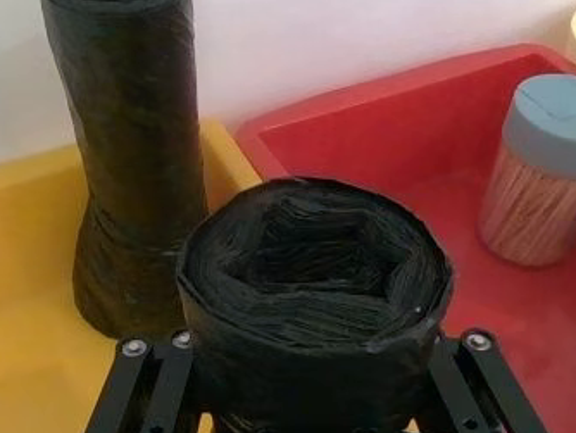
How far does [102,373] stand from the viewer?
0.950 ft

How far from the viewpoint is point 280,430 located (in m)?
0.12

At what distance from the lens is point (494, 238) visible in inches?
13.62

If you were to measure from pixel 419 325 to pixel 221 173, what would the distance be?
188mm

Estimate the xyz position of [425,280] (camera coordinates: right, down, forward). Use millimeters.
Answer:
(26, 12, 130)

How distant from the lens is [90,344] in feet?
0.98

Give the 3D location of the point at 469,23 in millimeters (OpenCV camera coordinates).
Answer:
(97, -103, 363)

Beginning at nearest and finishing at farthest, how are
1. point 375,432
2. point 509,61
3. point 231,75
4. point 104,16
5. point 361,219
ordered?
point 375,432 < point 361,219 < point 104,16 < point 231,75 < point 509,61

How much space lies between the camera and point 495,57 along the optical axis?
0.37m

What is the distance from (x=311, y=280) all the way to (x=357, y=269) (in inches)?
0.40

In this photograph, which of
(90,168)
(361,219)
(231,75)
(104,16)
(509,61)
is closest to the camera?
(361,219)

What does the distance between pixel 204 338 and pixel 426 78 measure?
257 millimetres

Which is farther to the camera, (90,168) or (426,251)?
(90,168)

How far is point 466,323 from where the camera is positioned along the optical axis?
320 mm

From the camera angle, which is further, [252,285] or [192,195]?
[192,195]

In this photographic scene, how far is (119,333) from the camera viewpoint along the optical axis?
0.29 meters

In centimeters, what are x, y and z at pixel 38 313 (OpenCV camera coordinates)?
(-11.5, 4.5, 31.1)

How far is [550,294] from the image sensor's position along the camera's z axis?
1.100 ft

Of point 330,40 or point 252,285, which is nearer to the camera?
point 252,285

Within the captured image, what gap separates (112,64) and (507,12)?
0.25m

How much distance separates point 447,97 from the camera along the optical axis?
0.36 metres

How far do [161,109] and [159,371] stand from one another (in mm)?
100

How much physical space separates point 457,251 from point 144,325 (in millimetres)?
166
